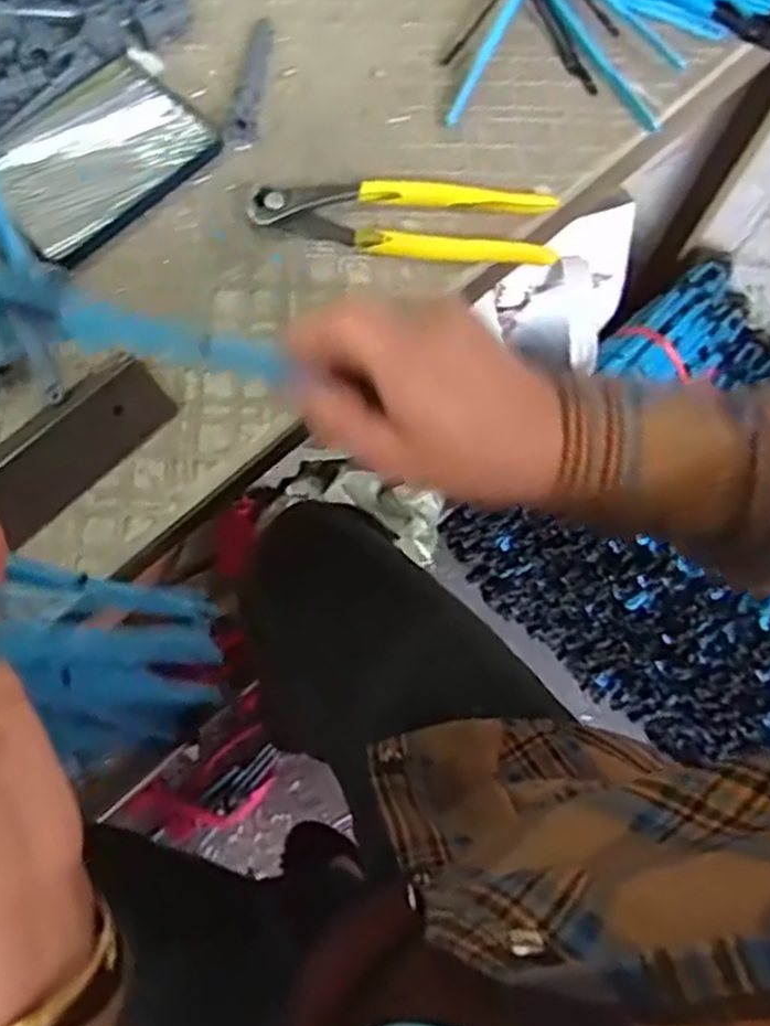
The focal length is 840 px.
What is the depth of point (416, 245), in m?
0.457
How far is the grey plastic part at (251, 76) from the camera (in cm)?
51.4
